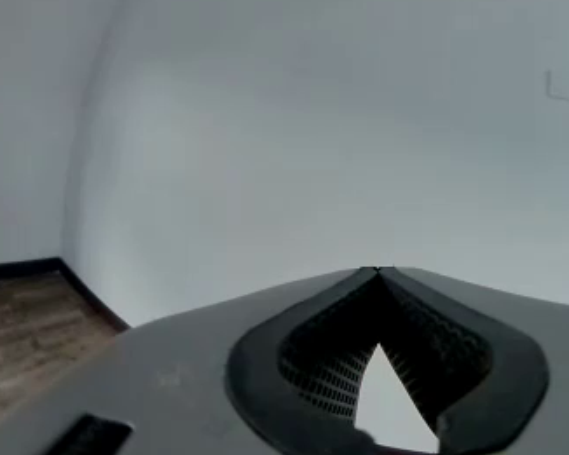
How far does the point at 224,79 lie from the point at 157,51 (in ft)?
1.615

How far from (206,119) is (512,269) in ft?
3.800

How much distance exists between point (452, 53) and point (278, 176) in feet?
2.273

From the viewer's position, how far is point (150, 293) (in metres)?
1.242

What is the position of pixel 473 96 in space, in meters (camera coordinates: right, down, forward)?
(0.536, -0.356, 0.558)

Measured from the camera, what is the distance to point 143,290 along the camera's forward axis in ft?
4.144

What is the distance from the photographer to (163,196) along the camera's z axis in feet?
3.684

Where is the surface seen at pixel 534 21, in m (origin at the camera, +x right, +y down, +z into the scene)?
(0.762, -0.608, 0.399)

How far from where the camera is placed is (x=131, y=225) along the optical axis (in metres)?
1.246

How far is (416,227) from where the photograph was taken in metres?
0.706

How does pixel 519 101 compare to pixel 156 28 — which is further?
pixel 156 28

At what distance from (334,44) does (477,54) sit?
18.80 inches

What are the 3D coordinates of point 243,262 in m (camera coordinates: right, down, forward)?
(-0.141, 0.121, 0.980)

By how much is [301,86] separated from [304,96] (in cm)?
4.1

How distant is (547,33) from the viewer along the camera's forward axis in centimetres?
39.1

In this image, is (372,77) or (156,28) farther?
(156,28)

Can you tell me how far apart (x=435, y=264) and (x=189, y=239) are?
876 millimetres

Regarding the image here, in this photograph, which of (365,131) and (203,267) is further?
(203,267)

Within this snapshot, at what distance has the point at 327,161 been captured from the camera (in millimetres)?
790

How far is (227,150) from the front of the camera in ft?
3.110

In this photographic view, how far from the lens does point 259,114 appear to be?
0.873m
